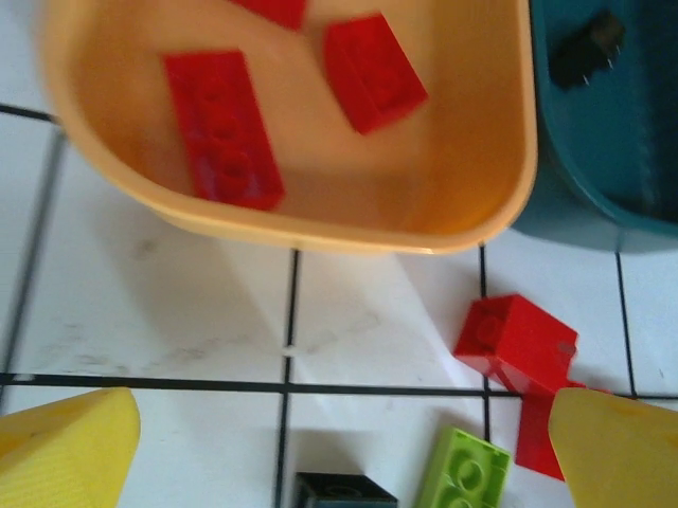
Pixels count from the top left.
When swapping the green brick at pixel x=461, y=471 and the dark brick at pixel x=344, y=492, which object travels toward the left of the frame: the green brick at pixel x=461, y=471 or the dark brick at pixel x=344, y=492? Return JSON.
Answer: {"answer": "the green brick"}
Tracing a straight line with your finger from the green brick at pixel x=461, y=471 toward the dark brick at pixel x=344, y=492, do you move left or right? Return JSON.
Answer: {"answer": "left"}
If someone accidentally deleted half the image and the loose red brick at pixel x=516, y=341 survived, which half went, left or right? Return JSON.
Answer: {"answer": "left"}
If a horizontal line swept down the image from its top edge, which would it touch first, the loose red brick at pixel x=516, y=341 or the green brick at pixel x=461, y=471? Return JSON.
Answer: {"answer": "the loose red brick"}
